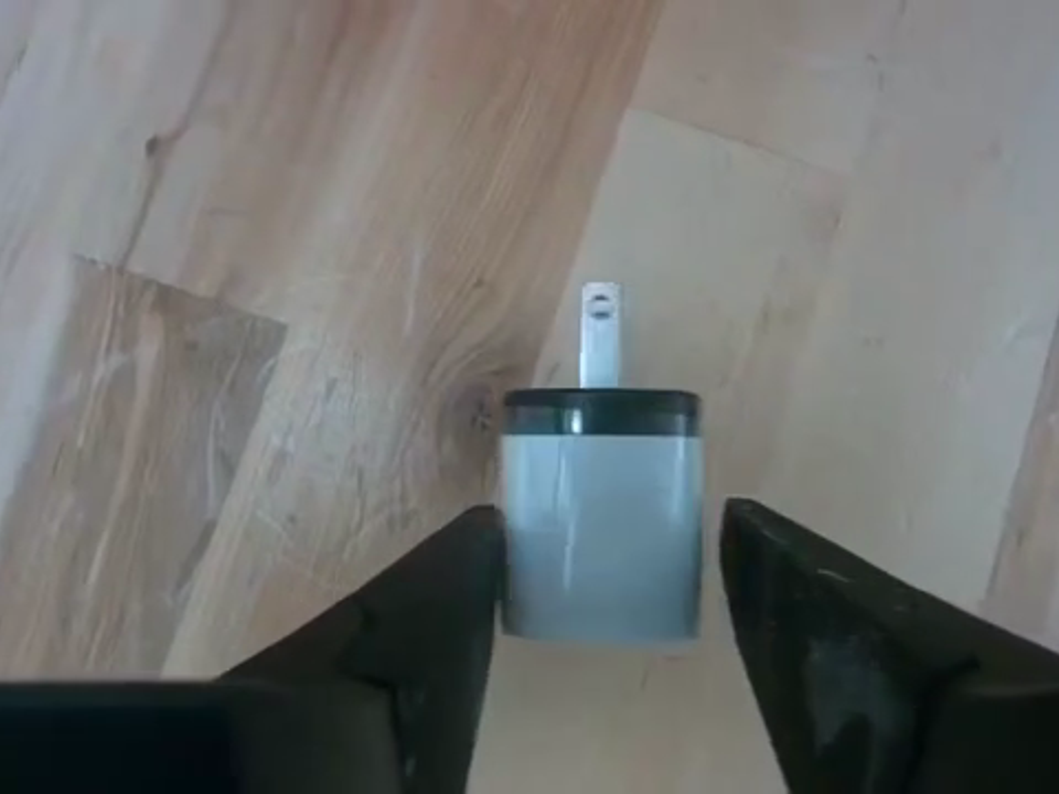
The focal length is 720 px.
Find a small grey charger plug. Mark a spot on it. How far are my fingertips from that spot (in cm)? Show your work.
Where the fingertips would meet: at (618, 528), depth ~ 11.0 cm
Small grey charger plug: at (598, 514), depth ~ 9.5 cm
Ahead = object depth - fingertip depth = 9.5 - 11.0 = -1.5 cm
Right of the fingertips ~ -0.4 cm
Down from the fingertips ~ -0.4 cm
Straight-line distance = sqrt(ahead**2 + right**2 + down**2) = sqrt((-1.5)**2 + (-0.4)**2 + (-0.4)**2) = 1.6 cm
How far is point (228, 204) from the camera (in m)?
0.13
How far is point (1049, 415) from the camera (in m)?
0.13
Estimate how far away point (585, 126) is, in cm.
13.2
